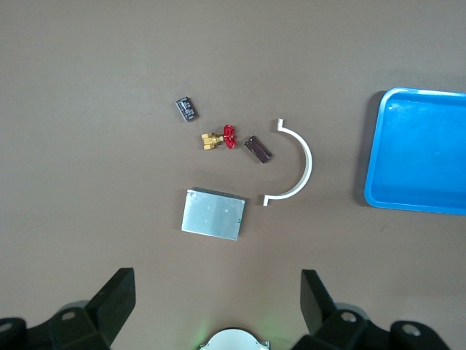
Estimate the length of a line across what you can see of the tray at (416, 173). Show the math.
Real size: about 26.5 cm
Edges: (414, 210), (425, 90)
Size in the image = sqrt((425 - 414)^2 + (210 - 90)^2) = 121 px
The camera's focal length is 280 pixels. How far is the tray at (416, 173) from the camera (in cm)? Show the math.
Distance from the camera = focal length * real size / size in the image = 280 * 26.5 / 121 = 61.3 cm
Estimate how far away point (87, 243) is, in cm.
69.4
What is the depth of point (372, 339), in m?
0.099
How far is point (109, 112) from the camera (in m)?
0.632
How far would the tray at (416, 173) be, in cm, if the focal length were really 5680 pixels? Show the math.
Distance from the camera = focal length * real size / size in the image = 5680 * 26.5 / 121 = 1244.0 cm
